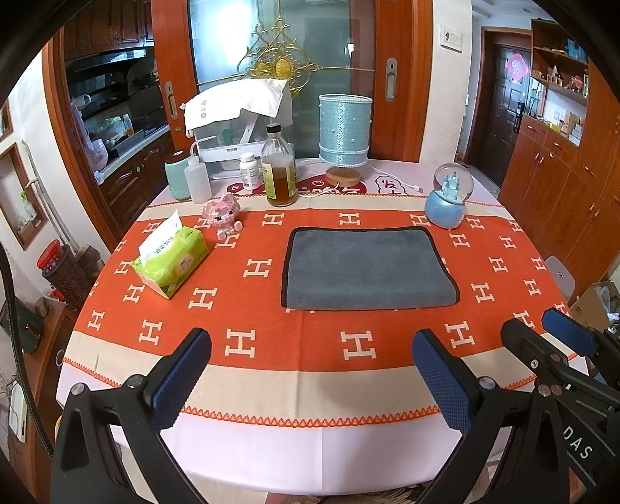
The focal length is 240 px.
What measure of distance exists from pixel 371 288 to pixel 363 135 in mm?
392

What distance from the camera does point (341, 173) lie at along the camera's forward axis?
0.655 m

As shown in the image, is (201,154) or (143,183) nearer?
(201,154)

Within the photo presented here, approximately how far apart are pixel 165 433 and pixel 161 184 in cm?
193.0

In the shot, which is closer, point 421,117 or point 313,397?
point 313,397

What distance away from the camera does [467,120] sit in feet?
7.484

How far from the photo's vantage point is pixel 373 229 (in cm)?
48.3

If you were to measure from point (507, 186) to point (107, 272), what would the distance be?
2733 millimetres

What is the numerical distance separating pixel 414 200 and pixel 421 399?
0.496m

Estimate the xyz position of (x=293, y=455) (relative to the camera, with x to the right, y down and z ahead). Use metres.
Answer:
(-0.020, 0.243, 0.211)

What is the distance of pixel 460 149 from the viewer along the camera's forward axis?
2589 millimetres

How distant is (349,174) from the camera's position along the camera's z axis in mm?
650

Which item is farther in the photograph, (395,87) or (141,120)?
(141,120)

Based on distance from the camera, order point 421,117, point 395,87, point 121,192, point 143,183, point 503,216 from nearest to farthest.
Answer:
point 503,216
point 395,87
point 421,117
point 121,192
point 143,183

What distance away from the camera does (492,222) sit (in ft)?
1.725

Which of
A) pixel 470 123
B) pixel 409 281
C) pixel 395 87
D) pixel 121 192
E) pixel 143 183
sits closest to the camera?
pixel 409 281

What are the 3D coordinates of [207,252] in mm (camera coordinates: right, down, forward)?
(-208, -1, 455)

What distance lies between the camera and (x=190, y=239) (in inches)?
15.93

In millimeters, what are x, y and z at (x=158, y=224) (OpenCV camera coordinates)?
(-409, -80, 555)

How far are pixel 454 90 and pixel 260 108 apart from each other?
2.171 ft

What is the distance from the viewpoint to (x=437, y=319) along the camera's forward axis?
1.114ft

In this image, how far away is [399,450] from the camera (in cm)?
20.5

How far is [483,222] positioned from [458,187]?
0.176m
